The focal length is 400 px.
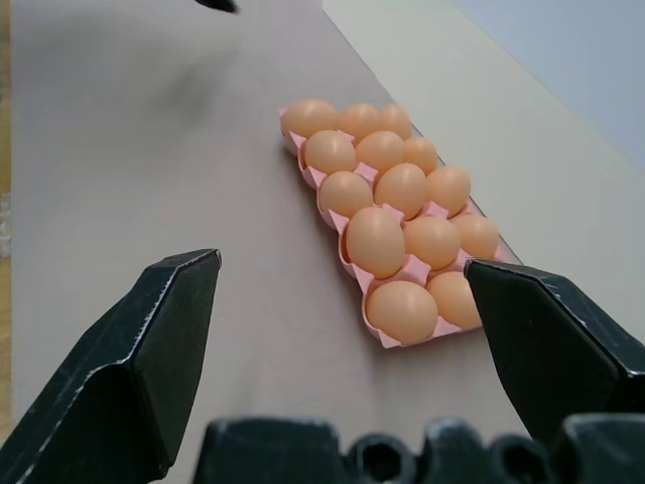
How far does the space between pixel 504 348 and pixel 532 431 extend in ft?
0.05

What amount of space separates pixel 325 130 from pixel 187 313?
0.904 ft

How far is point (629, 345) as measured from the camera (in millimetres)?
60

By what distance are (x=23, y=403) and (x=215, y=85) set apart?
0.32 m

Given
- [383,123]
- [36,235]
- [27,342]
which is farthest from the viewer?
[383,123]

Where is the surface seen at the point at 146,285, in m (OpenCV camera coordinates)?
(-0.030, 0.008, 0.070)

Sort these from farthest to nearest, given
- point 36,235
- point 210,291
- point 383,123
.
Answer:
point 383,123, point 36,235, point 210,291

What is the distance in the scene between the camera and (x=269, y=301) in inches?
10.02

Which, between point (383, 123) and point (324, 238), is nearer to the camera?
point (324, 238)

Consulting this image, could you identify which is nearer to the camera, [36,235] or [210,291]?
[210,291]

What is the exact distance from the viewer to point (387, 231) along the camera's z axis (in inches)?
10.37

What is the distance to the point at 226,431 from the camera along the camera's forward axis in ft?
0.17

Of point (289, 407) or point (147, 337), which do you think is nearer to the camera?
point (147, 337)

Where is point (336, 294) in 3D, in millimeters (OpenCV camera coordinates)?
(13, 37, 276)

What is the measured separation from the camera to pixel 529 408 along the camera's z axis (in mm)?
75

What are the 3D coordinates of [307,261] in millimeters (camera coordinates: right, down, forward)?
(-7, 15, 289)

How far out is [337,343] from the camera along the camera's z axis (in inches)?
9.81

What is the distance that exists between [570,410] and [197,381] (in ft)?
0.23

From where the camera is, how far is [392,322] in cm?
23.5

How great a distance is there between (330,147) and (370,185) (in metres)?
0.04

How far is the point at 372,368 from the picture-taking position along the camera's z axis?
245 mm

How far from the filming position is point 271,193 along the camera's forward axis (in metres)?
0.33
